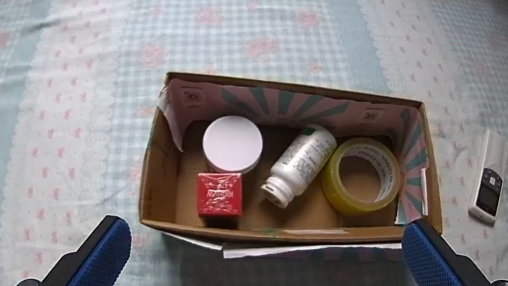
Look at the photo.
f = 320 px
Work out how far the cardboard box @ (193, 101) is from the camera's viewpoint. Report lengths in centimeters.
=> That's 39.8 cm.
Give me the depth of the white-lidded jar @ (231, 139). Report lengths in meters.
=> The white-lidded jar @ (231, 139) sits about 0.373 m away.
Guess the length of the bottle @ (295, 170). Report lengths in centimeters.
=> It comes to about 11.2 cm.
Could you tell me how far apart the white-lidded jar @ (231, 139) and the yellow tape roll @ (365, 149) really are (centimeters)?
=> 17.8 cm
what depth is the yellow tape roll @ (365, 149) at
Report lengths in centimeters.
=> 41.6 cm or so.
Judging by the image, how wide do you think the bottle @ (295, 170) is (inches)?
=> 1.9 in, roughly.
